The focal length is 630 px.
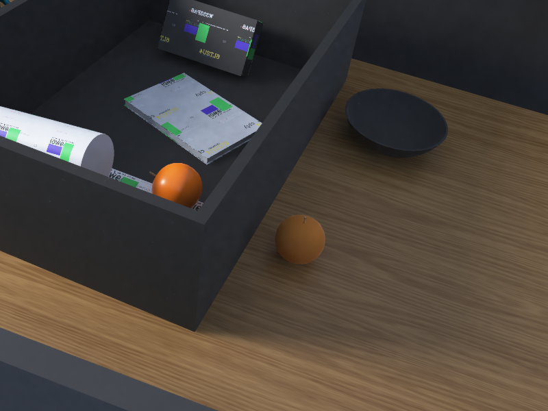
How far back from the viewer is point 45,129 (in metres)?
0.70

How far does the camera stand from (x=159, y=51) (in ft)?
3.63

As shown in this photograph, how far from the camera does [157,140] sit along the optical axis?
928 millimetres

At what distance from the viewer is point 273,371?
0.68 meters

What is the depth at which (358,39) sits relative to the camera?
130.1 cm

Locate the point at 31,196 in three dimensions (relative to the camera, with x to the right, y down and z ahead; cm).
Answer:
(-25.2, -1.0, 65.5)

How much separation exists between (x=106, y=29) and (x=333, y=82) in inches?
15.31

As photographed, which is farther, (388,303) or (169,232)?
(388,303)

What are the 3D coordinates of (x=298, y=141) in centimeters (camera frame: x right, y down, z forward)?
(3.4, -9.0, 89.1)

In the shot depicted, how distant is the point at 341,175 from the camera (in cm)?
93.4

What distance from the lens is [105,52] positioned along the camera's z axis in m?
1.07

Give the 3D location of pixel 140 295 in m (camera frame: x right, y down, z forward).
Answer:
(-0.147, 0.099, 0.694)

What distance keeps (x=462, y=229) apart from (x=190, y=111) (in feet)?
1.44

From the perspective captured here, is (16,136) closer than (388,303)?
Yes

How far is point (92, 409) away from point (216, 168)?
55.0 cm

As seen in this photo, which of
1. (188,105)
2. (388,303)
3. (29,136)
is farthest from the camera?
(188,105)

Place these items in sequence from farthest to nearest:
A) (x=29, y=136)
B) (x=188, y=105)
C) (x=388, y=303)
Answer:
(x=188, y=105) > (x=388, y=303) > (x=29, y=136)

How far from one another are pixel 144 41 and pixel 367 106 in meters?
0.41

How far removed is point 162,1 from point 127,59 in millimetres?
150

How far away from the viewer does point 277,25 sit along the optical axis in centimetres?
109.4

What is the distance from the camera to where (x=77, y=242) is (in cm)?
67.6

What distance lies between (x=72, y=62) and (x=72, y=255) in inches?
16.42

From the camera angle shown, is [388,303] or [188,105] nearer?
[388,303]
